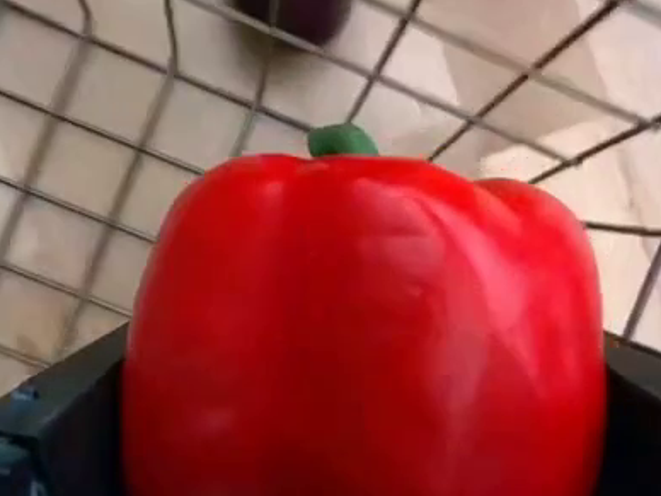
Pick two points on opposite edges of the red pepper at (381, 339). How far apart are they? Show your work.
True size: about 6.3 cm
Endpoints: (130, 339), (600, 339)
Size in the image = 600 - 130 = 470 px
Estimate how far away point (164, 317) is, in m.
0.072
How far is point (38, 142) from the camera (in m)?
0.178
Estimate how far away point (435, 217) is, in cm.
6.5
